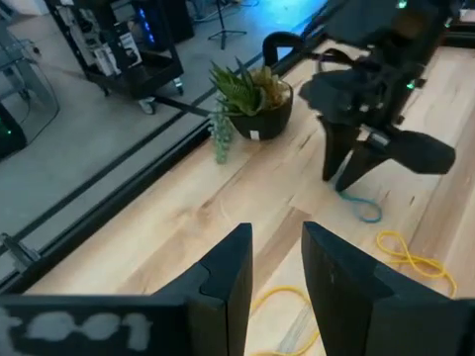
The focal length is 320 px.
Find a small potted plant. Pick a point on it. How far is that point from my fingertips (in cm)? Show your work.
Where the fingertips would meet: at (280, 237), depth ≈ 11.0 cm
Small potted plant: at (255, 98), depth ≈ 42.1 cm
Ahead = object depth − fingertip depth = 42.1 − 11.0 = 31.1 cm
Right of the fingertips ≈ -0.3 cm
Down from the fingertips ≈ -12.8 cm
Straight-line distance = √(ahead² + right² + down²) = √(31.1² + (-0.3)² + (-12.8)²) = 33.6 cm
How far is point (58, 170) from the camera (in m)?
2.07
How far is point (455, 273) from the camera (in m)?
0.29
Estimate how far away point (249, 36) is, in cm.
321.0
